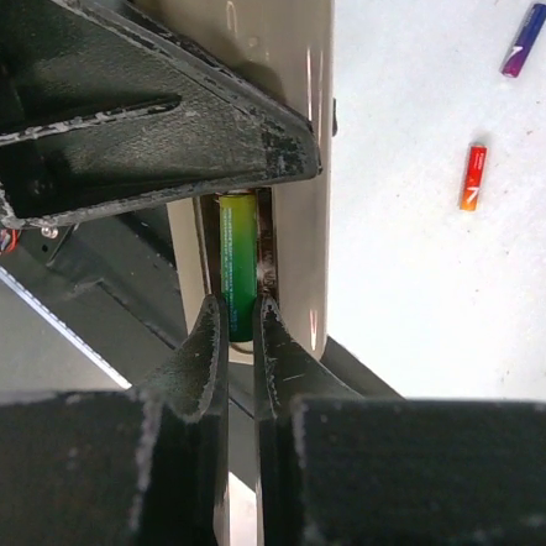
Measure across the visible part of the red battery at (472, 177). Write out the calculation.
Physical size ≈ 4.5 cm
Endpoints: (467, 211), (479, 144)
Apparent size = √((479 - 467)² + (211 - 144)²) = 68 px
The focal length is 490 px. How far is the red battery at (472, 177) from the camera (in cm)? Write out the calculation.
Depth = focal length × physical size / apparent size = 490 × 4.5 / 68 = 32.4 cm
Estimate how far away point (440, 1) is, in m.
0.31
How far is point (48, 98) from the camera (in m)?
0.12
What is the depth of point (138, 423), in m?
0.03
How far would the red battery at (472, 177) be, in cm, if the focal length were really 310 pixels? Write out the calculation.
Depth = focal length × physical size / apparent size = 310 × 4.5 / 68 = 20.5 cm
